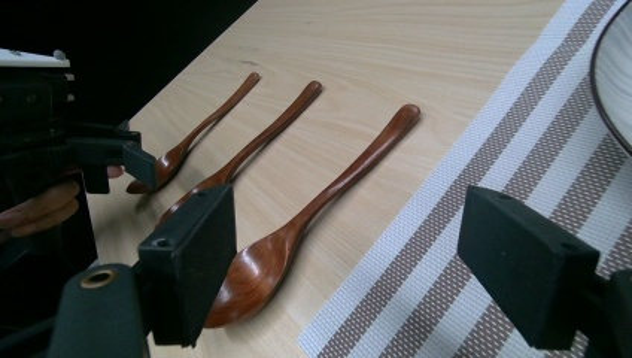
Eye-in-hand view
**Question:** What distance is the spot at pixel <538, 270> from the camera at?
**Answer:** Around 67mm.

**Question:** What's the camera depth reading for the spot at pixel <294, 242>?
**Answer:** The camera is 187mm from the spot at pixel <294, 242>.

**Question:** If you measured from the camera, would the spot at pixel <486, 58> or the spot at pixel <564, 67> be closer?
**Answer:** I'd say the spot at pixel <564, 67>.

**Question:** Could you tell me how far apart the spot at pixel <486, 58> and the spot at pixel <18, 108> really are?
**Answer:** My estimate is 324mm.

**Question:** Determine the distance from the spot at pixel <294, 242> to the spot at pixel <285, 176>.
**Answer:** Around 68mm.

